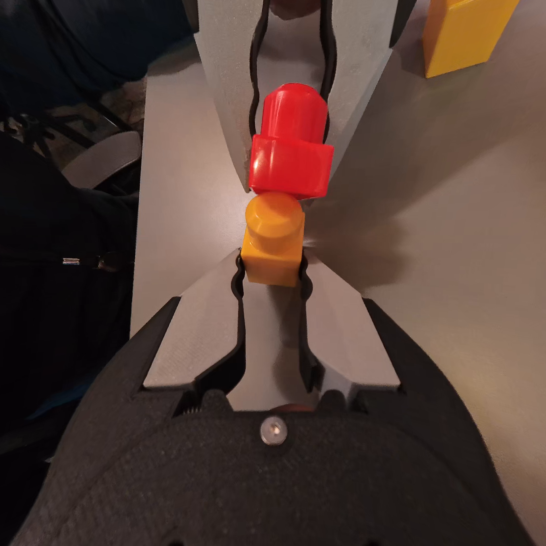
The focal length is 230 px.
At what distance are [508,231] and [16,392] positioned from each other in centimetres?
44.0

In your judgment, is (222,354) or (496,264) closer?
(222,354)

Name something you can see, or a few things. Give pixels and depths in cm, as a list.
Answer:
- small orange-yellow block (272,254): 11.1 cm
- larger yellow block (467,35): 12.3 cm
- bench (443,236): 13.3 cm

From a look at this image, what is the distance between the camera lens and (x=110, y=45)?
231mm

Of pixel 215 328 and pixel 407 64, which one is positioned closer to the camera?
pixel 215 328

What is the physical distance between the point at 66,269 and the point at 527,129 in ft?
1.375

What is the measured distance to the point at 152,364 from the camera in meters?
0.067

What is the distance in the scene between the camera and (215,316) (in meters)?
0.084

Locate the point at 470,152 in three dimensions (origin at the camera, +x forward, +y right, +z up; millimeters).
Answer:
(133, 115, 70)

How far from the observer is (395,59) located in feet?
0.509

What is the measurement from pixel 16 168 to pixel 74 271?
12.8 centimetres

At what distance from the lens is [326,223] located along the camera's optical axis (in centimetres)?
15.8

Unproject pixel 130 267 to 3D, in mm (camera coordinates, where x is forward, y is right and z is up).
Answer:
(326, -202, 8)

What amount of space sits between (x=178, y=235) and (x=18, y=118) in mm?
1912

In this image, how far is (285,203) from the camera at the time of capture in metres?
0.100

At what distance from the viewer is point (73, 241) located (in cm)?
28.5

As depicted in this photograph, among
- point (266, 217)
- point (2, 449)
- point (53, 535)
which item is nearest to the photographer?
point (53, 535)

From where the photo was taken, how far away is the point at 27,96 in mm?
264
